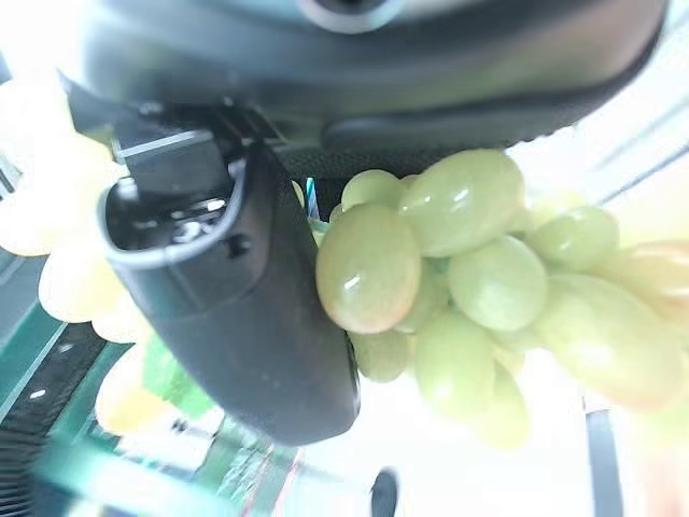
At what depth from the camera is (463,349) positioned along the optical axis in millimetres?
73

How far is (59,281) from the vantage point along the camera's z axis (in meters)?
0.083

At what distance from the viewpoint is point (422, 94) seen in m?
0.048

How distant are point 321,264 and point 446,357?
35 millimetres

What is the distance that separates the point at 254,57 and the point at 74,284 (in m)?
0.077

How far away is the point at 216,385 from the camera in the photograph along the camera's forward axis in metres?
0.069

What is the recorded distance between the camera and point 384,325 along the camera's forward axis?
0.065 m

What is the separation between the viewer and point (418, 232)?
6.7cm

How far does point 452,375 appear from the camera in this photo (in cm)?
7.2

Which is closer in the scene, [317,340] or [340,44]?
[340,44]

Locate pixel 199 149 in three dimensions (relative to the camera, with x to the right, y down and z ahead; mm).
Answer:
(-22, -18, 50)

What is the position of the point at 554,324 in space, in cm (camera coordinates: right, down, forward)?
(4.4, 1.2, 6.8)

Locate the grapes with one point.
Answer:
(475, 281)

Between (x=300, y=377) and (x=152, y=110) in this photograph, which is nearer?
(x=152, y=110)

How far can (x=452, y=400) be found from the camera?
0.071m

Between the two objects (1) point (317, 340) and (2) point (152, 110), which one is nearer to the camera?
(2) point (152, 110)

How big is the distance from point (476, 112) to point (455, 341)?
47 millimetres
